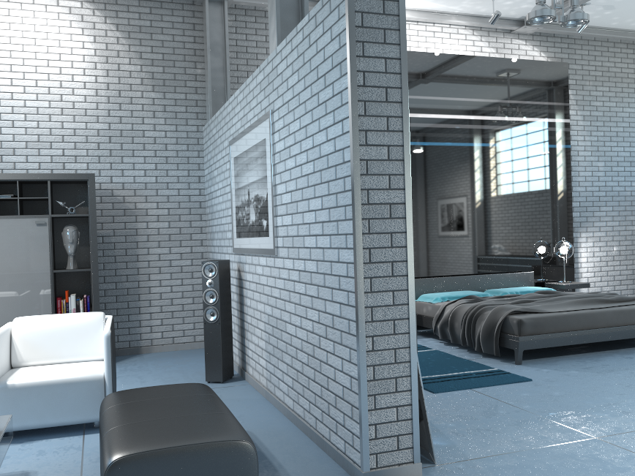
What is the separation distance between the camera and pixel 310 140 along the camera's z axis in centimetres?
375

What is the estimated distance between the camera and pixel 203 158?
24.3 ft

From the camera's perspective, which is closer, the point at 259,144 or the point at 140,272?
the point at 259,144

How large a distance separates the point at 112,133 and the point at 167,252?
1.42 metres

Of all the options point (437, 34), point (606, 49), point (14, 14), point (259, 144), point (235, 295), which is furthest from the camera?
point (606, 49)

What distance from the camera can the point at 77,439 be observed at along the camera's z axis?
13.4 ft

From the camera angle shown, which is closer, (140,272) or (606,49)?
(140,272)

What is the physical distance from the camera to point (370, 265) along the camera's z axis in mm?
3163

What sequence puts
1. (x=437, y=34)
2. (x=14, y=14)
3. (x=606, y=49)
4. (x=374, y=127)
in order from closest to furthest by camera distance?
(x=374, y=127) → (x=14, y=14) → (x=437, y=34) → (x=606, y=49)

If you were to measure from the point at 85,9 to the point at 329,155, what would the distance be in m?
4.80

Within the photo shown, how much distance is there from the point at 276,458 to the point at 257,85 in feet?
8.90

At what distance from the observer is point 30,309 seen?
6270 millimetres

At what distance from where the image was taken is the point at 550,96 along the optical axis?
8757mm

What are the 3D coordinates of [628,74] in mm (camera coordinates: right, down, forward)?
(4548, -2394, 9388)

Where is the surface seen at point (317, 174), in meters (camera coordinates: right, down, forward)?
(0.00, -0.36, 3.66)

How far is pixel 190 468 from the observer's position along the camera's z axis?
2.84 m

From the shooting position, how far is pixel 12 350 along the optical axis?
4652mm

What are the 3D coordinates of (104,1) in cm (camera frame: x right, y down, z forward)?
(-229, -255, 708)

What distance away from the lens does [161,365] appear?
6.46 metres

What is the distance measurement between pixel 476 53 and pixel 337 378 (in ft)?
20.8

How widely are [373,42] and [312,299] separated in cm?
149

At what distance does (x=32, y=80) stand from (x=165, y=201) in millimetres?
1829

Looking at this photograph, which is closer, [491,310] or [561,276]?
[491,310]
